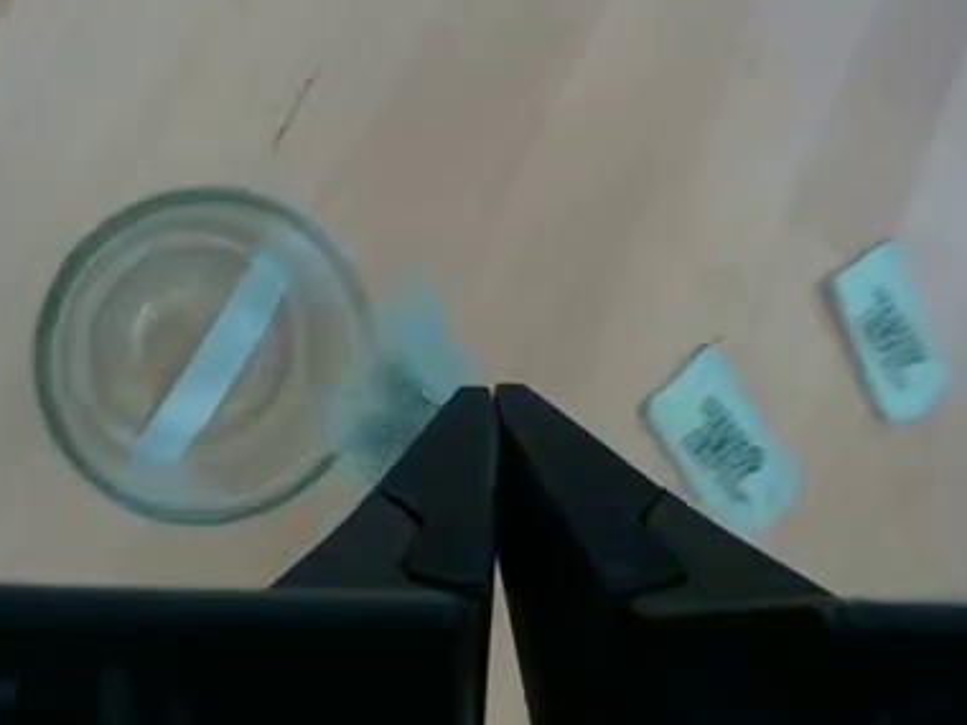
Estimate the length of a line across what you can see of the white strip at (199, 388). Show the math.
Real span ≈ 6.5 cm
Endpoints: (152, 465), (282, 255)
Span in pixels = √((282 - 152)² + (465 - 255)²) = 247 px
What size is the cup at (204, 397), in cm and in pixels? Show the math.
Real span ≈ 8.9 cm
Endpoints: (204, 189), (204, 525)
Span in pixels = 525 - 189 = 336 px
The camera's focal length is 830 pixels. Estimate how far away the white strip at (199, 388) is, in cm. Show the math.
Depth = focal length × real span / span in pixels = 830 × 6.5 / 247 = 21.8 cm
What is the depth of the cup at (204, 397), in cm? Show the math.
Depth = focal length × real span / span in pixels = 830 × 8.9 / 336 = 22.0 cm
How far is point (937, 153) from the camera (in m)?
0.31
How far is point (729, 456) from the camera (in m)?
0.27
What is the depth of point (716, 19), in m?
0.28
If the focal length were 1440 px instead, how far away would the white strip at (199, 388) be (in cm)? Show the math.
Depth = focal length × real span / span in pixels = 1440 × 6.5 / 247 = 37.9 cm
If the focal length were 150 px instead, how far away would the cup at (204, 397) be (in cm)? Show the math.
Depth = focal length × real span / span in pixels = 150 × 8.9 / 336 = 4.0 cm
